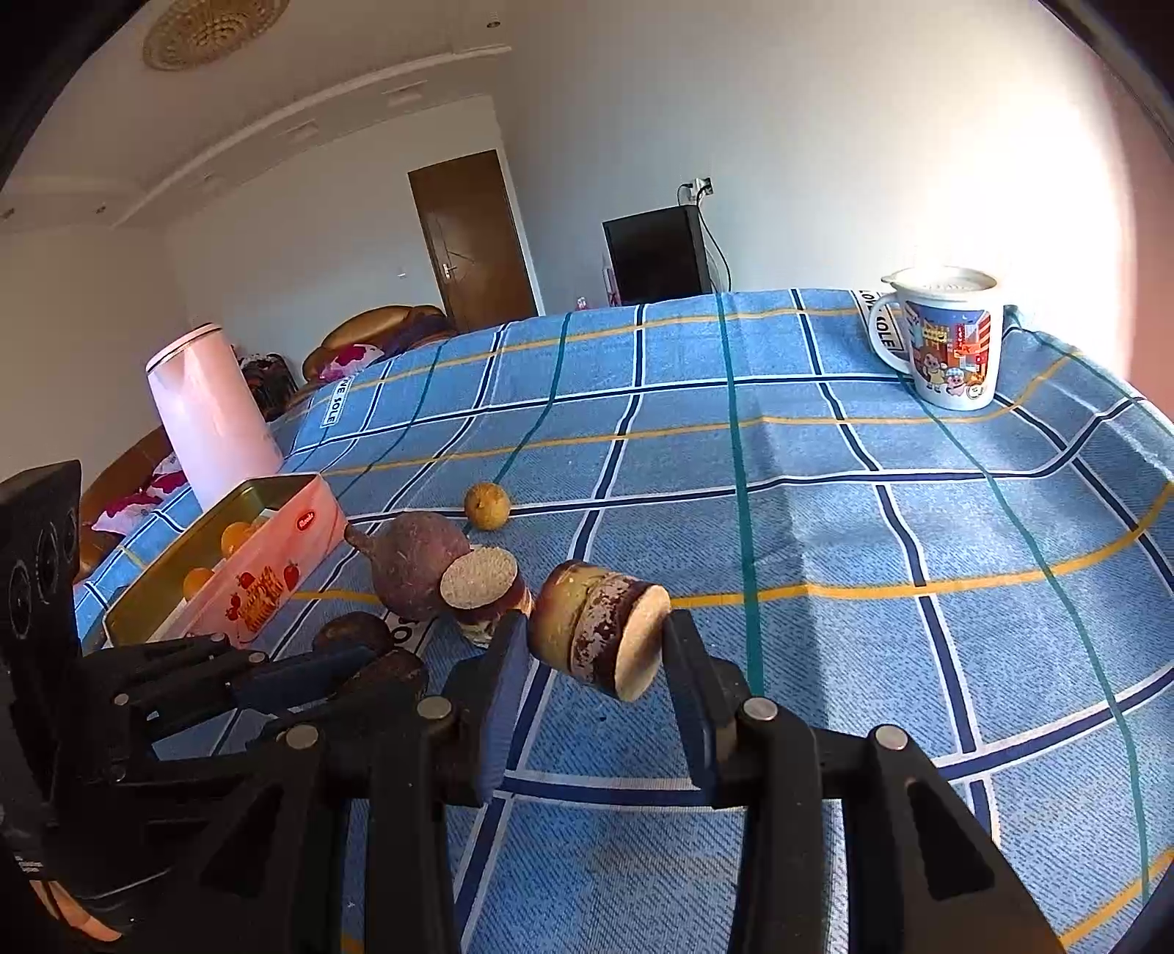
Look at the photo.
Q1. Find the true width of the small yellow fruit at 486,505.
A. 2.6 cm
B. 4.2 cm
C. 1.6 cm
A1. A.

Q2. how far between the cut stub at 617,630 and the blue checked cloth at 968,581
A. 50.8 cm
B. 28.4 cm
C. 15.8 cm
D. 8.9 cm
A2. C.

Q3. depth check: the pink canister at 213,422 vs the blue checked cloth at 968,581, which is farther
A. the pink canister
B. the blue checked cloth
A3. A.

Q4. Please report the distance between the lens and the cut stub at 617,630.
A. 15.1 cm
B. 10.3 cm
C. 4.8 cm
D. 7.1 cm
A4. B.

